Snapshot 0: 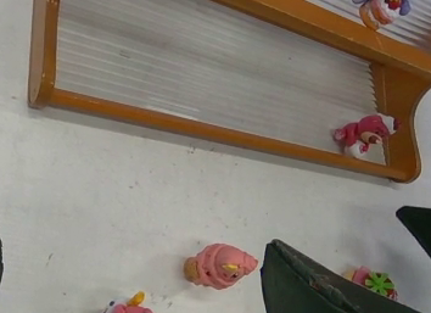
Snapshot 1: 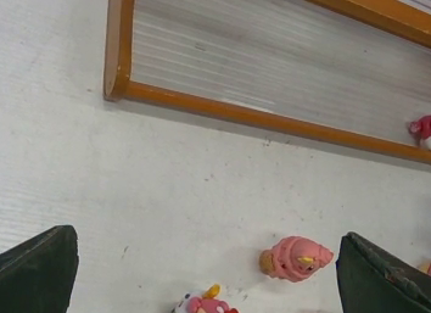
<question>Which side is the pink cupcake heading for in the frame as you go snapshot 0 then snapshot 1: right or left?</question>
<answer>right</answer>
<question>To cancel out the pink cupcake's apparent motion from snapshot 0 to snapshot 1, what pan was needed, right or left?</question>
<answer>right</answer>
